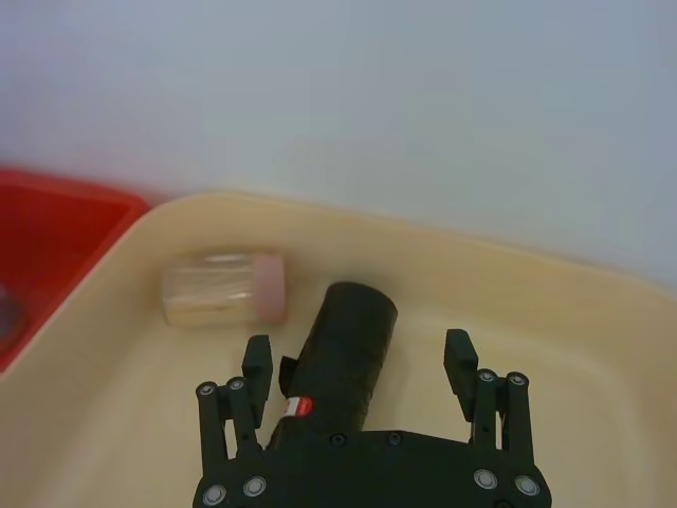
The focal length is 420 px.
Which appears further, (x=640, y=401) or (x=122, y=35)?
(x=640, y=401)

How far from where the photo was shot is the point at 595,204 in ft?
0.73

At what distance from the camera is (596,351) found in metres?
0.27

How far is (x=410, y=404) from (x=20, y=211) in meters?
0.31

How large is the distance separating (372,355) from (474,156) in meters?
0.13

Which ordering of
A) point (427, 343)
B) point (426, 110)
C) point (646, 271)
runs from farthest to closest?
point (427, 343), point (646, 271), point (426, 110)

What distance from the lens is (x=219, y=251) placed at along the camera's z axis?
302 mm

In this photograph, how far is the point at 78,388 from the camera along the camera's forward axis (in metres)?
0.23

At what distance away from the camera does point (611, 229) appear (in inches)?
9.11

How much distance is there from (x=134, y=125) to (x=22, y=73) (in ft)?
0.23

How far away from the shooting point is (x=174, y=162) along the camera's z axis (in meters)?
0.28

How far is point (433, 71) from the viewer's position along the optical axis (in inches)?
7.88

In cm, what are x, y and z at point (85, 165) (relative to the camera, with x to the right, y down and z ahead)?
(-18.5, -6.4, 29.9)

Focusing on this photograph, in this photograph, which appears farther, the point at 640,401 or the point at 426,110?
the point at 640,401

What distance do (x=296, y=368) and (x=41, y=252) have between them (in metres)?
0.23

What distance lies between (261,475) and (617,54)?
0.21 metres

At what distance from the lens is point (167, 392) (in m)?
0.26

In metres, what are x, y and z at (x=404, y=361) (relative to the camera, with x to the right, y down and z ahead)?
(0.045, 0.074, 0.288)

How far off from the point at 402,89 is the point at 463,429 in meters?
0.20

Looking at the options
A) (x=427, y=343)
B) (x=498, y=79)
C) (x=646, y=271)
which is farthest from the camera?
(x=427, y=343)

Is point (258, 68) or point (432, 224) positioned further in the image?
point (432, 224)

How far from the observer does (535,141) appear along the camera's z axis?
20.9 cm

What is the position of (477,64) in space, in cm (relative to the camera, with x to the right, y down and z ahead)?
(6.4, -8.8, 19.2)
